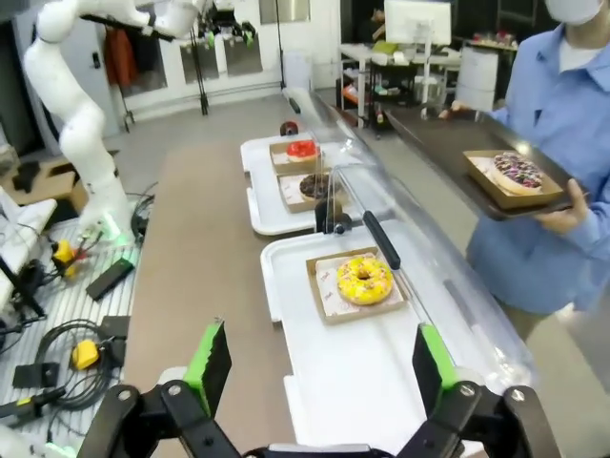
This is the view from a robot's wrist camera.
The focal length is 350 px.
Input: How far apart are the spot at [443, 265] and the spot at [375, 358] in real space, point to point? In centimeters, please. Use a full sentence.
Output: A straight line from the spot at [443, 265] to the spot at [375, 358] would be 21.9 cm long.
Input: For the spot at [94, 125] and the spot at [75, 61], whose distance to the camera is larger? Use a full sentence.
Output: Out of the spot at [94, 125] and the spot at [75, 61], the one further from the camera is the spot at [75, 61].
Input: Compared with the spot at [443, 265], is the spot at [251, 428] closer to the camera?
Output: yep
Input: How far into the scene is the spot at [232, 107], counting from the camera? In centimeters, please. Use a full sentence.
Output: The distance between the lens and the spot at [232, 107] is 383.8 cm.
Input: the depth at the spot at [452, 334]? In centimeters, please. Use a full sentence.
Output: From where the picture was taken, the spot at [452, 334] is about 48.9 cm away.
